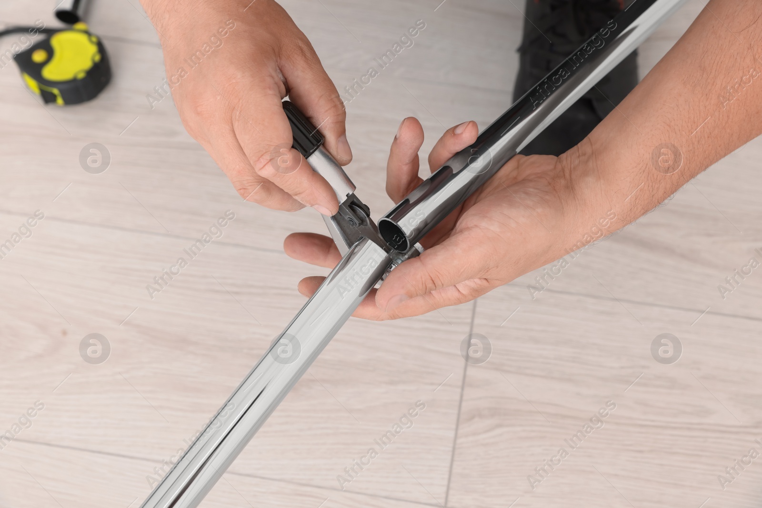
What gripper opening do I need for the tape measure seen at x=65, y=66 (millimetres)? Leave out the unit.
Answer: 71
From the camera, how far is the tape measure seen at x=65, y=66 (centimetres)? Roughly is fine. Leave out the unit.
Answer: 62
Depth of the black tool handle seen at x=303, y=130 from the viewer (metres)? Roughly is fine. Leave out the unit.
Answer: 0.42
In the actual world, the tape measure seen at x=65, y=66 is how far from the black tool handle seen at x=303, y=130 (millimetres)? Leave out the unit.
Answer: 299
